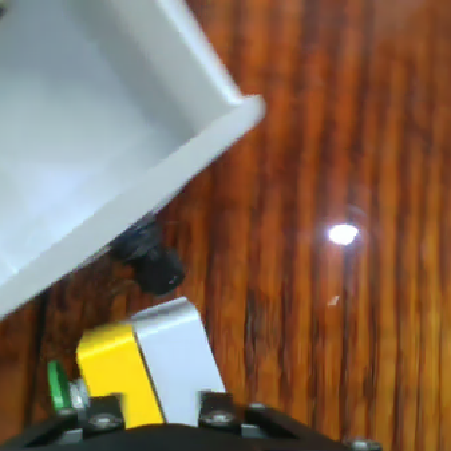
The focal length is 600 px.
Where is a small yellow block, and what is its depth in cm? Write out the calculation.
Position in the image: (113, 370)
Edges: (89, 389), (146, 370)
Size in pixels = √((146 − 89)² + (389 − 370)²) = 60 px
True size ≈ 3.0 cm
Depth = focal length × true size ÷ size in pixels = 600 × 3.0 ÷ 60 = 30.0 cm
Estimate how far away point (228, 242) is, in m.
0.38
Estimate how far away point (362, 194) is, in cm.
38.1
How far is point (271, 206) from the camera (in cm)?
37.7
